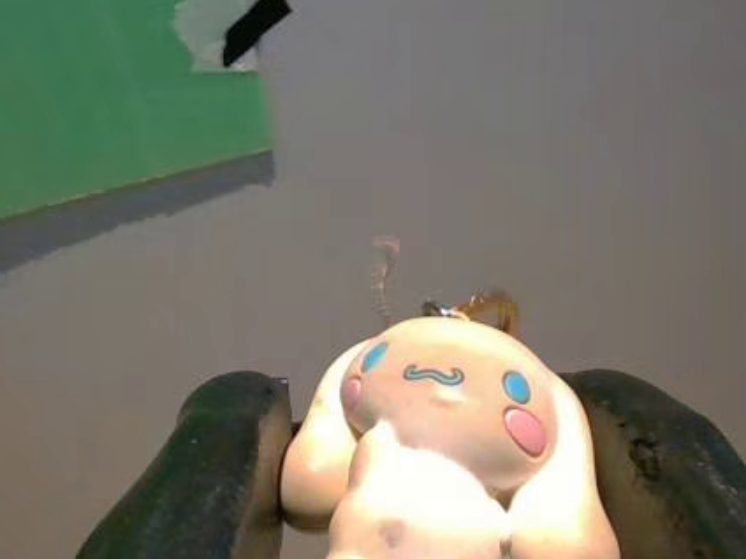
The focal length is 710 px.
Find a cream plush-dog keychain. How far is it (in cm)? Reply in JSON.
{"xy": [433, 479], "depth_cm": 7.6}
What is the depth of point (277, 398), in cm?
8.9
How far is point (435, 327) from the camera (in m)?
0.091
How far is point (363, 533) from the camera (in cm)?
7.5
